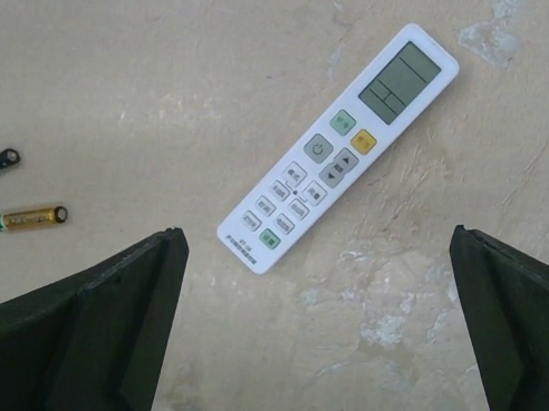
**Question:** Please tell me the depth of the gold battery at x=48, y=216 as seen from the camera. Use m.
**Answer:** Somewhere near 0.275m.

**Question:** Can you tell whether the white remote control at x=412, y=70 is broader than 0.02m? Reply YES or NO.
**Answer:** YES

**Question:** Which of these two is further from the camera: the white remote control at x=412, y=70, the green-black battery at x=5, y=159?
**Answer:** the green-black battery

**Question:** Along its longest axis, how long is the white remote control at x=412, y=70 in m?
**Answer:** My estimate is 0.147m.

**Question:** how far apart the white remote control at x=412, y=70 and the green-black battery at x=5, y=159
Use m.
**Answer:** Roughly 0.235m.

